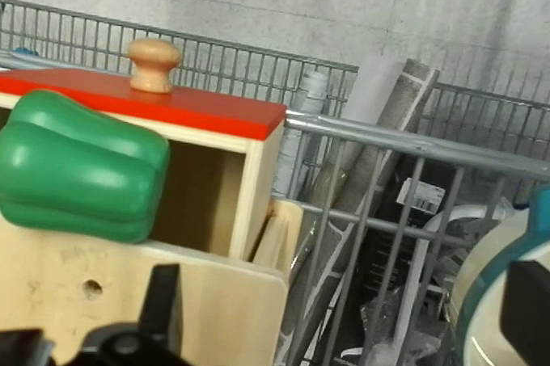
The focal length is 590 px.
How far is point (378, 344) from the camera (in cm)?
81.1
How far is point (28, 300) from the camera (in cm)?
23.2
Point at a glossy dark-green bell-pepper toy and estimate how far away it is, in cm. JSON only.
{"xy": [75, 162], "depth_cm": 19.3}
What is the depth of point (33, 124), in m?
0.195
